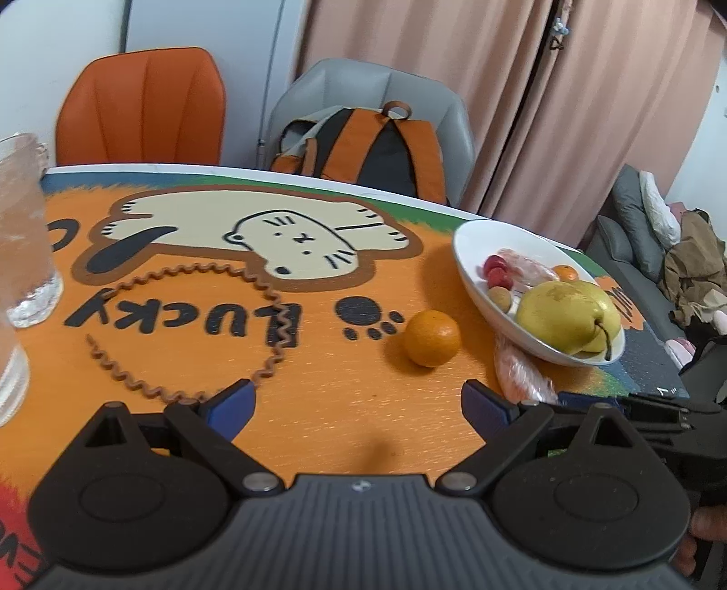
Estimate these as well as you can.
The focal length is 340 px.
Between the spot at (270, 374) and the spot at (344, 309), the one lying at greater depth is the spot at (344, 309).
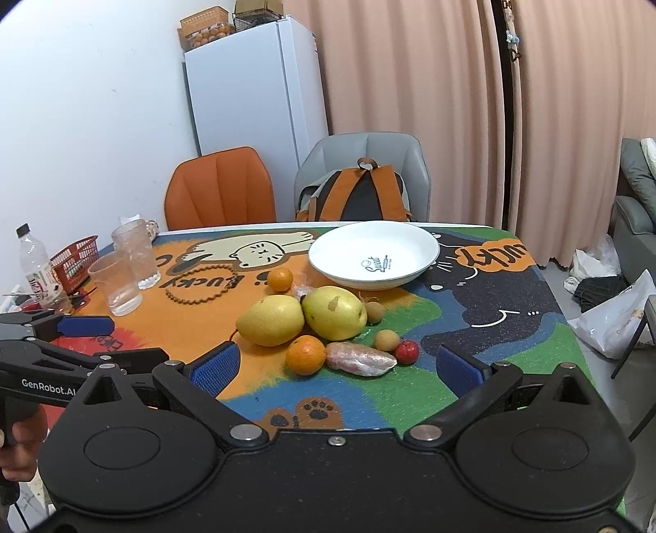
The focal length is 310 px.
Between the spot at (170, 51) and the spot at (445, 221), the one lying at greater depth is the spot at (445, 221).
